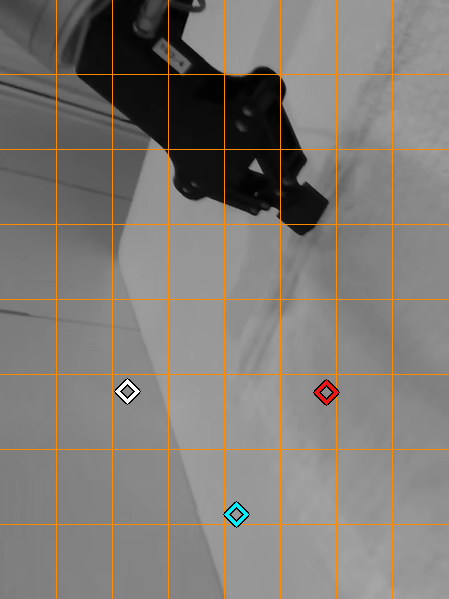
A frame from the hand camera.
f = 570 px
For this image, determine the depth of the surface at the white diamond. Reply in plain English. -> I'd estimate 512 millimetres.
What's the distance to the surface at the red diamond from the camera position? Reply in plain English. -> The depth is 292 millimetres.
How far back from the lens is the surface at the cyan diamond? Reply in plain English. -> Roughly 358 millimetres from the viewpoint.
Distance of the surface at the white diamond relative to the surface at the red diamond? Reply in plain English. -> Roughly 262 millimetres.
